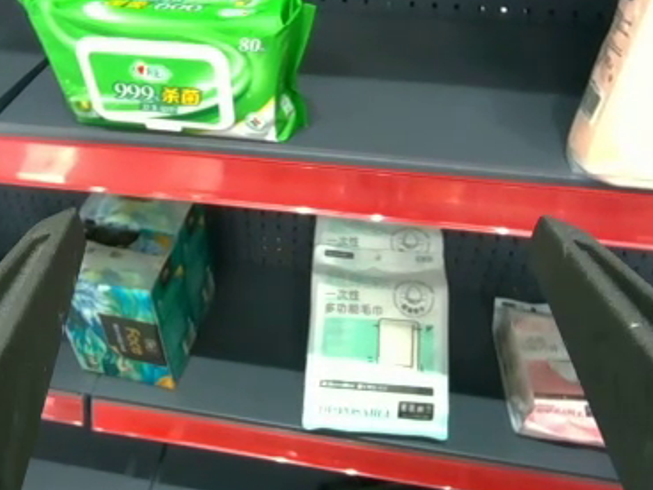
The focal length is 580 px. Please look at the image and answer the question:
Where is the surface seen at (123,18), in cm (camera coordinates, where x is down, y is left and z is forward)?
(-15.0, 13.5, 37.9)

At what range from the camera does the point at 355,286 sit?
71.6 centimetres

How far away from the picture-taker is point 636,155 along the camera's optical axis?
415mm

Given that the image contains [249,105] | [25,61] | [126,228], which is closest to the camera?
[249,105]

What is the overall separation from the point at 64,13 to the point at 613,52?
363mm

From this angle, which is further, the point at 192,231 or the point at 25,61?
the point at 192,231

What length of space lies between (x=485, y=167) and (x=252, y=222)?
1.439ft

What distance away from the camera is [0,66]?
1.638ft

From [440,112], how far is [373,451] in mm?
379

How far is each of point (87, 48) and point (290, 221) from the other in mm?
445

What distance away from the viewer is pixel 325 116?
0.479m

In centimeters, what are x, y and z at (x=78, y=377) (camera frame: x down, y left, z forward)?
(15.7, 29.5, 66.8)

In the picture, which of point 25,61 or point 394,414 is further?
point 394,414

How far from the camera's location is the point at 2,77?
48.4 cm

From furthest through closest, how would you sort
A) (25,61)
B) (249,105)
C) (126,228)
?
(126,228)
(25,61)
(249,105)

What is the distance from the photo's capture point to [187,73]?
394mm

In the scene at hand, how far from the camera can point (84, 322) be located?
615 millimetres

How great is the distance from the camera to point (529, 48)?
597mm

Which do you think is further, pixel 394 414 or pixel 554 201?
pixel 394 414

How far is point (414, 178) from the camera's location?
42.9 cm

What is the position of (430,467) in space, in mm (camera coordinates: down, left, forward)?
(251, -114, 672)

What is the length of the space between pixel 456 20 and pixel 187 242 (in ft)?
1.236

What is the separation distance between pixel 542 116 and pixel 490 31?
0.156 meters
